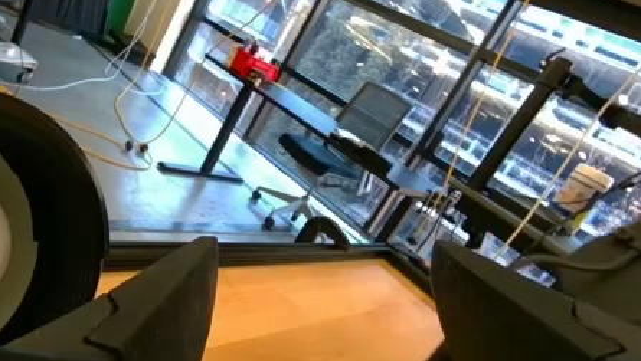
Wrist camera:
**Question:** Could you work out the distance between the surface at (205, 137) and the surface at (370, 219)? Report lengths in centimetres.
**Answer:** 155.1 cm

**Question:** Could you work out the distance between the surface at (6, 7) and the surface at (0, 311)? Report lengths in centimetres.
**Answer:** 381.8 cm

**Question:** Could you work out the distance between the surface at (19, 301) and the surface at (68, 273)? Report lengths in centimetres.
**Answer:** 2.1 cm

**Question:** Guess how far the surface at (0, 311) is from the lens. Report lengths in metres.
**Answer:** 0.171 m

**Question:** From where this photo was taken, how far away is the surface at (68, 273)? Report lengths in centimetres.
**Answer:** 18.5 cm

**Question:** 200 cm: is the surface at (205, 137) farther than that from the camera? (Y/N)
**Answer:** Y

